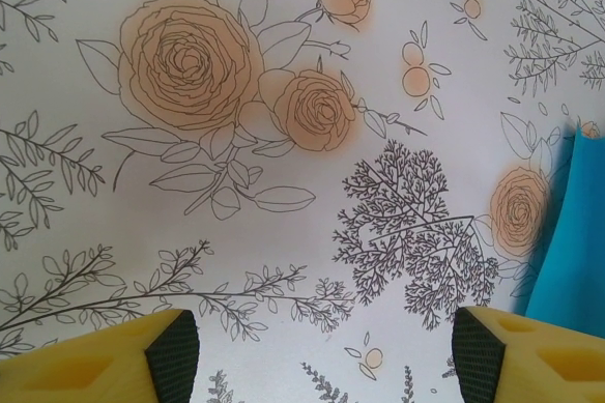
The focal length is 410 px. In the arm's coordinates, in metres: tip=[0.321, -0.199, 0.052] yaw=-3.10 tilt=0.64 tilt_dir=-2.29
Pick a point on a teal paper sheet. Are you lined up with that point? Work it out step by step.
Teal paper sheet: at (588, 290)
Going straight down, the gripper lands at: (269, 286)
Gap right in the picture: about 0.149 m
Gap up in the picture: about -0.019 m
Picture right, in the arm's axes = (cos(yaw), sin(yaw)) = (cos(-3.10), sin(-3.10)) = (-0.999, -0.042)
Picture up, in the arm's axes = (-sin(yaw), cos(yaw)) = (0.042, -0.999)
Move = gap right * picture right + gap up * picture up = 0.149 * (-0.999, -0.042) + (-0.019) * (0.042, -0.999) = (-0.150, 0.013) m
New position = tip + move = (0.321, -0.199) + (-0.150, 0.013) = (0.171, -0.186) m
Distance to move = sqrt((-0.150)^2 + 0.013^2) = 0.151 m
Lined up (within 0.02 m)? 0.151 >= 0.02, so no
